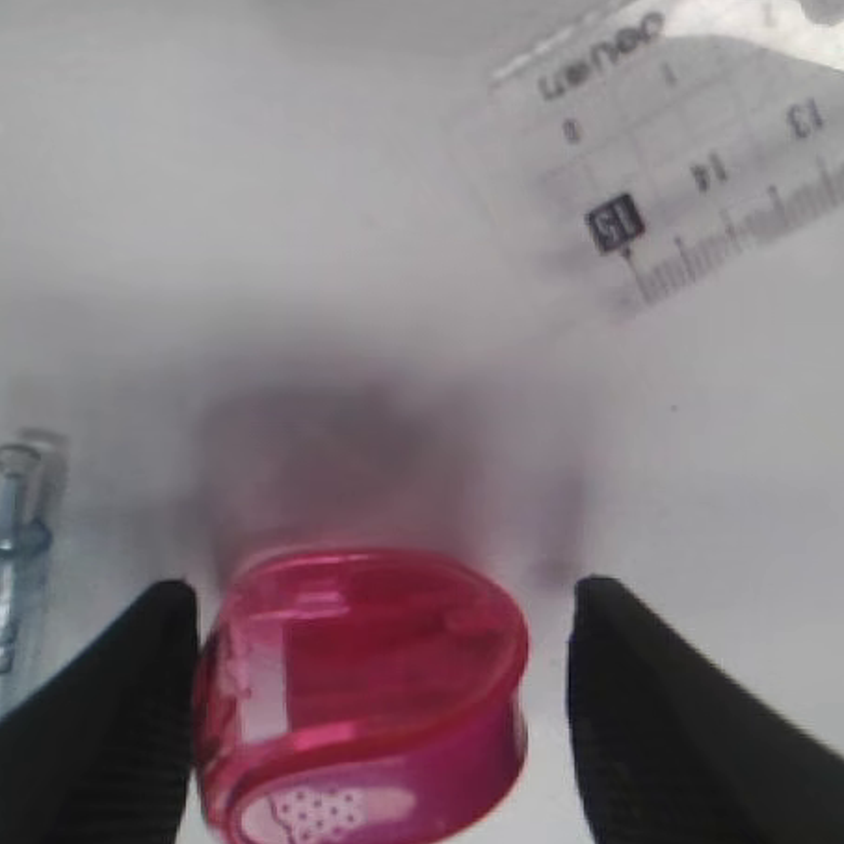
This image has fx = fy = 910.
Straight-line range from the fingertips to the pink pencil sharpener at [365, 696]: 2.2 cm.
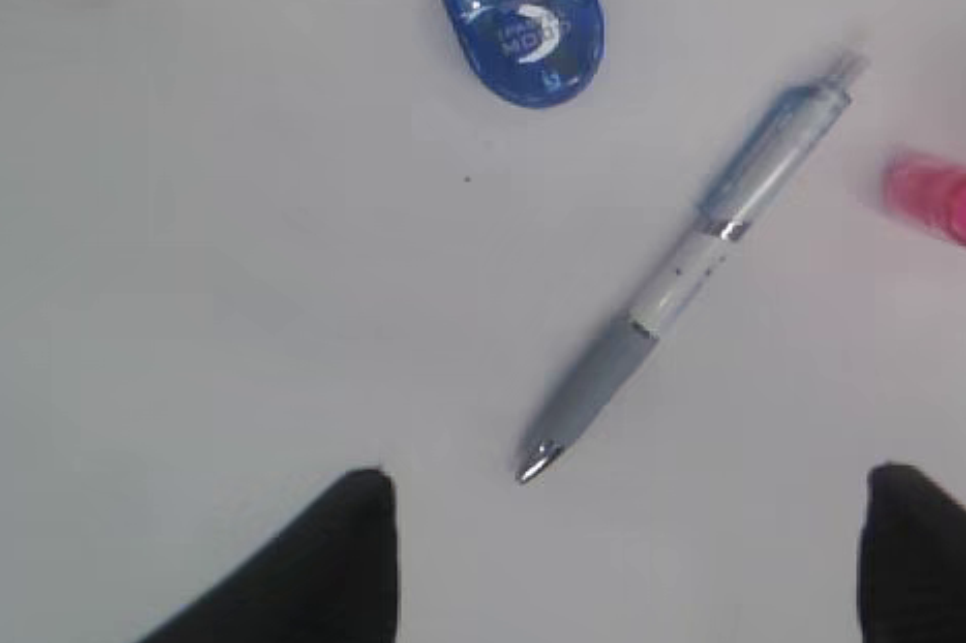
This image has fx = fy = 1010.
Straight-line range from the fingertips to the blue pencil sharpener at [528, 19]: 15.8 cm.
